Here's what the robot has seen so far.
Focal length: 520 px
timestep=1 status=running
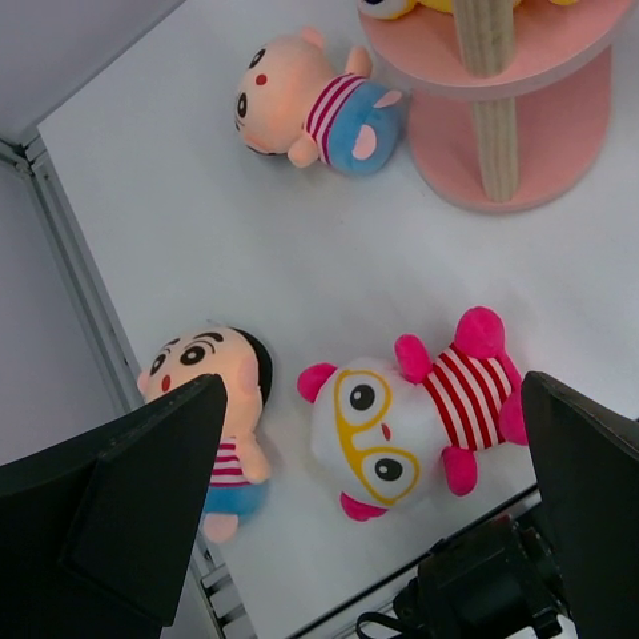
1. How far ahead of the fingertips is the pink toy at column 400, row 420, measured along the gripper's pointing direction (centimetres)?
Close to 10.7 centimeters.
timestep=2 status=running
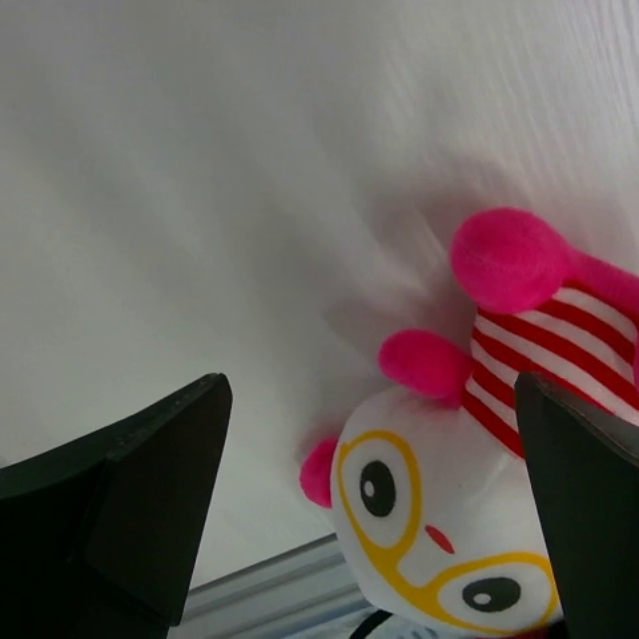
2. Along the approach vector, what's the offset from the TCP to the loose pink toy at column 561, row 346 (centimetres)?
3.0 centimeters or so.
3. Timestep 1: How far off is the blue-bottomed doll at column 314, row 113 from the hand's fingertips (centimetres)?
39.6 centimeters, roughly.
